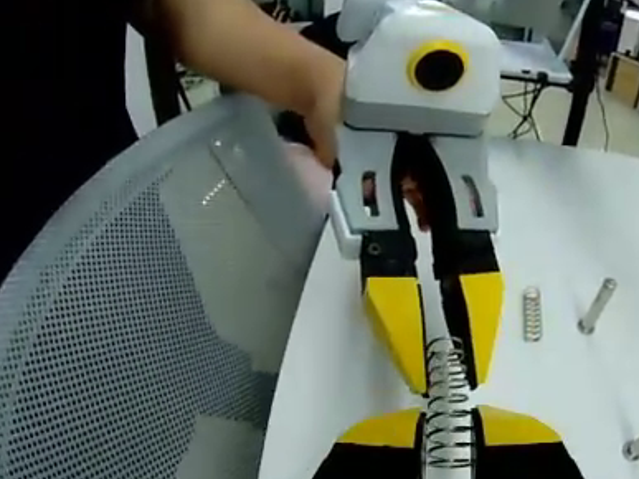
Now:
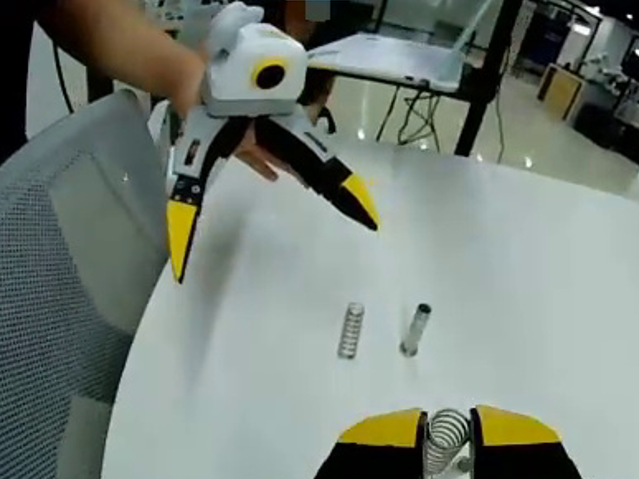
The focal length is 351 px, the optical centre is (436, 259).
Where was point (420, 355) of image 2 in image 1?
[596, 333]
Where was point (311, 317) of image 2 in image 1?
hidden
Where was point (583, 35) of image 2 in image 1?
[637, 20]
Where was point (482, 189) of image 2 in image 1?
[602, 176]
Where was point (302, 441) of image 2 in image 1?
hidden
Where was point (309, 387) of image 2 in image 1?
[500, 373]
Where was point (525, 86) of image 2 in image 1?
hidden
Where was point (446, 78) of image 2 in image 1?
[559, 70]
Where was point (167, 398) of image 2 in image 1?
[340, 402]
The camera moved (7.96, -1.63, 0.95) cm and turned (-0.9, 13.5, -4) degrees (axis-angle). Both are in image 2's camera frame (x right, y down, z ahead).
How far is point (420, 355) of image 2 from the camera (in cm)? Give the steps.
In image 1: (596, 333)
Lens distortion: too large to triangulate
Depth: about 29.8 cm
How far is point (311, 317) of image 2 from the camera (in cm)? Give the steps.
In image 1: hidden, so can't triangulate
Depth: about 29.3 cm
